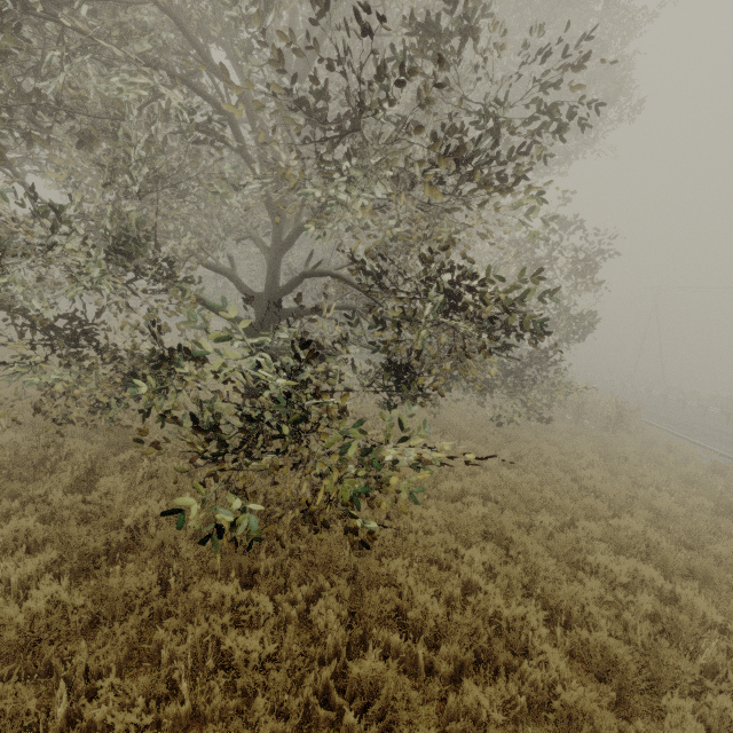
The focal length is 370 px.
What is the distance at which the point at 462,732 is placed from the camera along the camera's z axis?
12.6ft

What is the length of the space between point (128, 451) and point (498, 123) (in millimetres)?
8875

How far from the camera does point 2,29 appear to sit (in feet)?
13.4

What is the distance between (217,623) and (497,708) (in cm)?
312

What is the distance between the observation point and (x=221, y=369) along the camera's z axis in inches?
195

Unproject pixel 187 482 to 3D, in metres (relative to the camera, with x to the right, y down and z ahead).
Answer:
(-3.62, 2.35, 7.41)

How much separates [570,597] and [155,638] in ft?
18.6

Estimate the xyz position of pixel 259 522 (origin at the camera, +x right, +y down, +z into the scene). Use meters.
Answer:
(-1.97, 2.88, 6.75)

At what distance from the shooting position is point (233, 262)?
27.7 feet

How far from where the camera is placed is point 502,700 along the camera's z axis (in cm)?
386

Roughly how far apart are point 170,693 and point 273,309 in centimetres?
671

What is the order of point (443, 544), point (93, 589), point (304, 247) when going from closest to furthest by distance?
point (93, 589) < point (443, 544) < point (304, 247)

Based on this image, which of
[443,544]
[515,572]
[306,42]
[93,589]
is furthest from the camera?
[306,42]

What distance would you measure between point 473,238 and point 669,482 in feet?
34.0

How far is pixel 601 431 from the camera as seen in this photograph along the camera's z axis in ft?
57.7

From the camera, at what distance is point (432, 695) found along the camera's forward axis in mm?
4250

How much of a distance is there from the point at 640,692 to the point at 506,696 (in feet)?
7.55

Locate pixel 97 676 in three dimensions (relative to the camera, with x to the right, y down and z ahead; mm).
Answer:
(-2812, 3244, 3838)

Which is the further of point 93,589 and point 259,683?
point 93,589

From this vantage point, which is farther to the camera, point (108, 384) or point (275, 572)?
point (108, 384)

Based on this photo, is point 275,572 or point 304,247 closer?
point 275,572

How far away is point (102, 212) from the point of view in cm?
832

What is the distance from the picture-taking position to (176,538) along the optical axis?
18.7 feet
